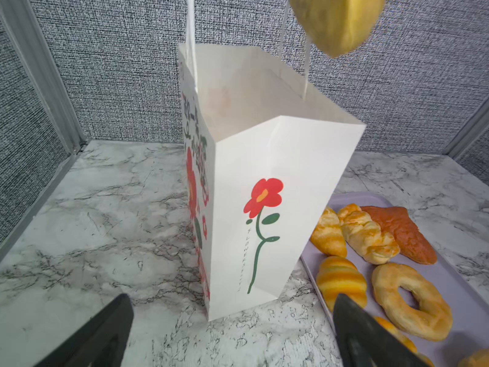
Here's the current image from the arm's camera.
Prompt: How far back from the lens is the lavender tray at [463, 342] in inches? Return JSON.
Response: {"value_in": 11.5}

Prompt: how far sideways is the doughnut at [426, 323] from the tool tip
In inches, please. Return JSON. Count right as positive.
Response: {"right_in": 10.7}

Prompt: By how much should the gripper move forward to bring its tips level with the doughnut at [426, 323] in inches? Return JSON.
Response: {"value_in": 4.3}

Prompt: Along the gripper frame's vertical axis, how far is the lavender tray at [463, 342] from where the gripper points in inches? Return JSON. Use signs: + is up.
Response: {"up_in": -9.0}

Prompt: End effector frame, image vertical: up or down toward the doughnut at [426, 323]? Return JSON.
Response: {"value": "down"}

